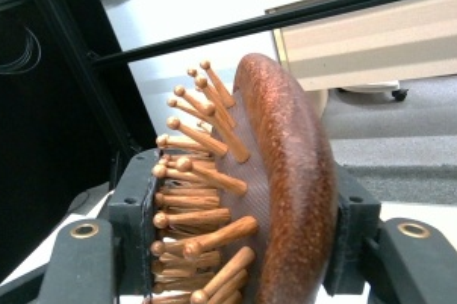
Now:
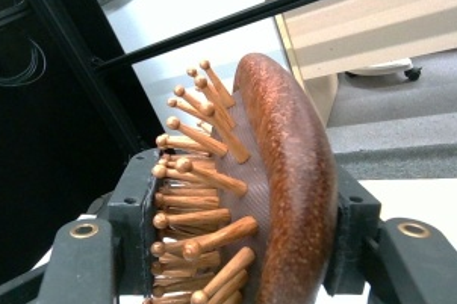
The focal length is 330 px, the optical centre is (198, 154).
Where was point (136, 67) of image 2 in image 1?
[132, 65]
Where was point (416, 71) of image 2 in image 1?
[403, 93]
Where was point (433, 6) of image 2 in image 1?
[423, 34]
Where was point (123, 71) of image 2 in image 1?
[119, 69]
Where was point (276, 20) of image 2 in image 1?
[273, 33]
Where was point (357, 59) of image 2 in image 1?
[349, 77]
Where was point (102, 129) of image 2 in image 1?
[92, 123]
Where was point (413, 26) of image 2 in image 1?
[404, 51]
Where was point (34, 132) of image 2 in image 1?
[23, 122]
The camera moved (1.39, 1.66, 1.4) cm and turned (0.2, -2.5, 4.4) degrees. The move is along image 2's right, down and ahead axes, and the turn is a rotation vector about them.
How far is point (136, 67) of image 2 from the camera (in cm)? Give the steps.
In image 1: (132, 65)
Lens distortion: small
Corrected for the turn = (132, 65) rotated by (-0.2, 2.5, -4.4) degrees = (140, 72)
Shift in y = 72 − 67 = 5 px, too small to triangulate
Estimated depth ≈ 162.2 cm
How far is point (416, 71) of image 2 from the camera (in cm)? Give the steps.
In image 1: (403, 93)
Lens distortion: small
Corrected for the turn = (403, 93) rotated by (-0.2, 2.5, -4.4) degrees = (418, 76)
Shift in y = 76 − 71 = 5 px, too small to triangulate
Estimated depth ≈ 153.3 cm
